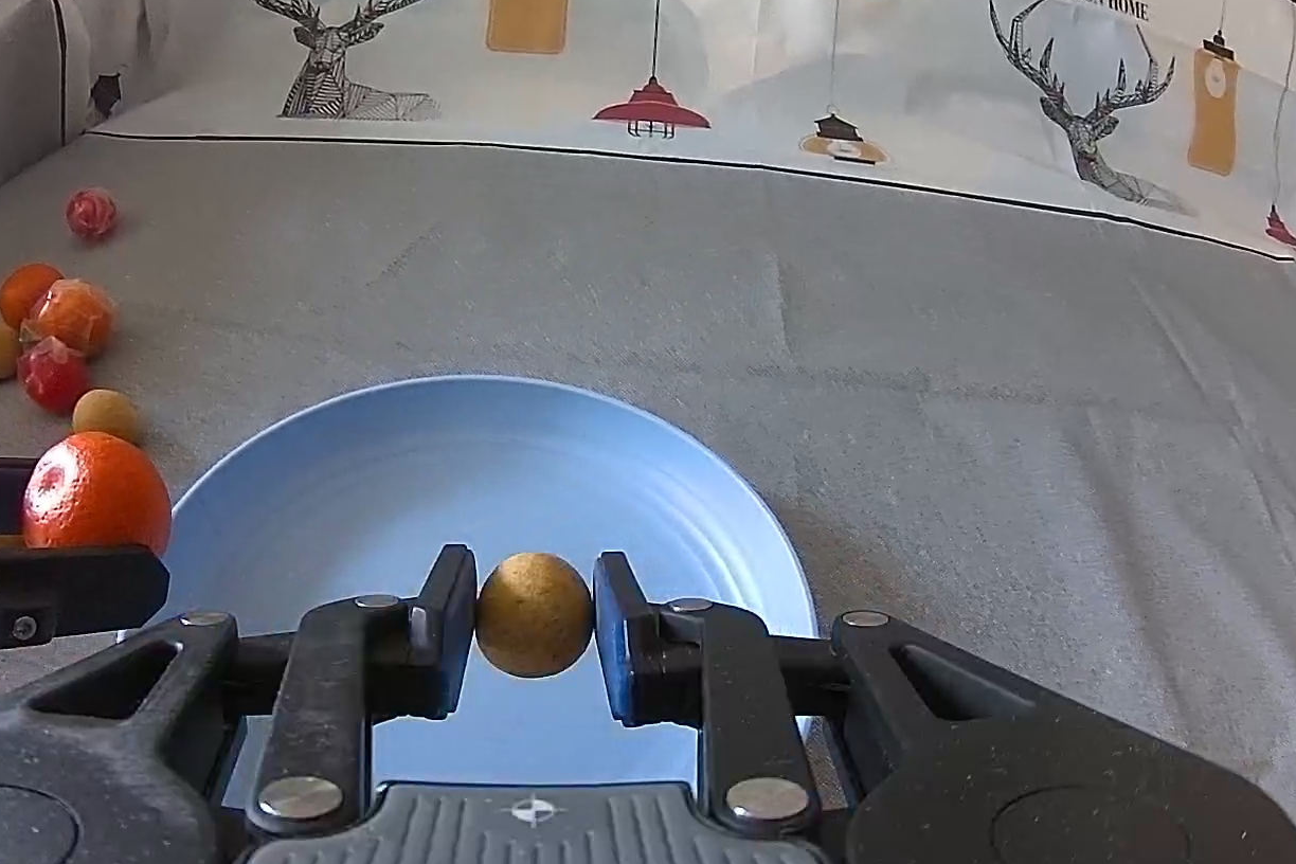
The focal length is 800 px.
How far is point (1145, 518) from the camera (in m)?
0.258
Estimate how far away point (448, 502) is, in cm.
27.0
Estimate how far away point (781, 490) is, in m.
0.280
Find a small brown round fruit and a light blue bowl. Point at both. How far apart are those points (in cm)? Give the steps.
Small brown round fruit: pixel (534, 600), depth ≈ 12.3 cm
Light blue bowl: pixel (345, 501), depth ≈ 26.6 cm
Difference across the image ≈ 6.5 cm
Depth difference = 26.6 - 12.3 = 14.3 cm
Straight-line distance = √(difference across the image² + depth difference²) = √(6.5² + 14.3²) = 15.7 cm
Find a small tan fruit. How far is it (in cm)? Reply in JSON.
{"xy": [105, 410], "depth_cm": 28.2}
